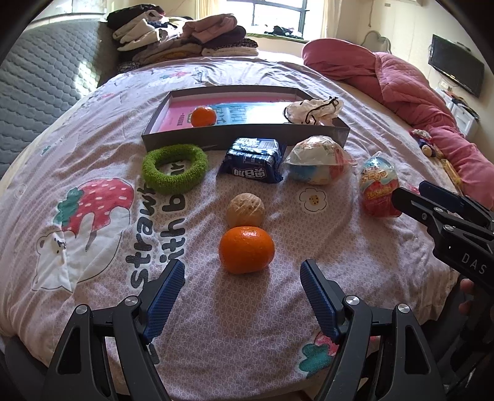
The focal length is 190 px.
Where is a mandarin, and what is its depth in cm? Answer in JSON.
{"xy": [246, 250], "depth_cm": 12.6}
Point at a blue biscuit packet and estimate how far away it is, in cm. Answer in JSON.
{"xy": [251, 158], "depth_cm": 18.0}
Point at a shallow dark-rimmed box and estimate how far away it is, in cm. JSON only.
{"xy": [259, 96], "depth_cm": 38.2}
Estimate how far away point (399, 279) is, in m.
0.13
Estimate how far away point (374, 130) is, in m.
0.34
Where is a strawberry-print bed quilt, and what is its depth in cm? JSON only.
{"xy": [85, 234], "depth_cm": 14.6}
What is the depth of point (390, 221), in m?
0.17
